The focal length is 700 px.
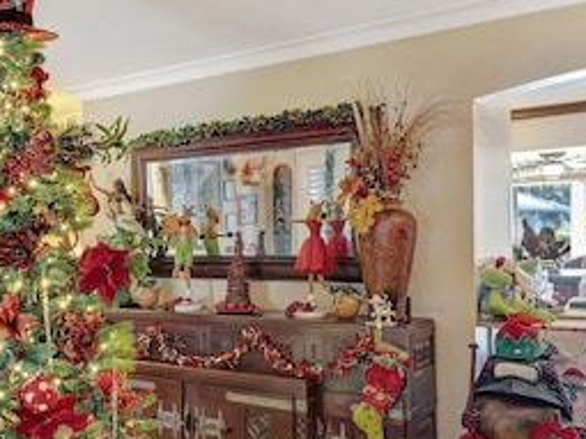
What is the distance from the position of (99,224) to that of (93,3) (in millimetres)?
2162

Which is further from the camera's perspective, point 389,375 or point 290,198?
point 290,198

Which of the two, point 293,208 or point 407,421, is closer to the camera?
point 407,421

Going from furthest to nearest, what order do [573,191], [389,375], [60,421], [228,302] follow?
[573,191]
[228,302]
[389,375]
[60,421]

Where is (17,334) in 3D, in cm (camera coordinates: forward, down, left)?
(187, 33, 78)

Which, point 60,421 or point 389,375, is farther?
point 389,375

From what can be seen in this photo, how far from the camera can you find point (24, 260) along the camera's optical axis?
196 centimetres

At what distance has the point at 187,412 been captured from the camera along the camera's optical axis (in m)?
3.99

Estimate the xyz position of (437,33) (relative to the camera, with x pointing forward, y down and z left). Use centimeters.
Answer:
(394, -97, -71)

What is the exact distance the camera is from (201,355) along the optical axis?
13.3 feet

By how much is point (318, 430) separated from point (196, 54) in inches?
90.8

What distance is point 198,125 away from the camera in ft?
15.0

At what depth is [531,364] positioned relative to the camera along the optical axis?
352 centimetres

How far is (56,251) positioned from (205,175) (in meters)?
2.59

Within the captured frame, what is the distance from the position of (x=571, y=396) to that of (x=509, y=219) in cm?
117

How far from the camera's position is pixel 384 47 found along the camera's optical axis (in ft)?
13.3

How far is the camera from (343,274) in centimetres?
415

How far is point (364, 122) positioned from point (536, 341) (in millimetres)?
1377

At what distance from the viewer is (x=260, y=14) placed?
3639 mm

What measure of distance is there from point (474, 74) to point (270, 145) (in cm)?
118

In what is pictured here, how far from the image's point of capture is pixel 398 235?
3.80 metres

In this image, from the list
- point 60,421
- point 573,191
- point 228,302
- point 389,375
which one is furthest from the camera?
point 573,191

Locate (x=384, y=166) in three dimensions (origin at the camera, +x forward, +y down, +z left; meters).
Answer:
(3.89, -0.28, -0.44)
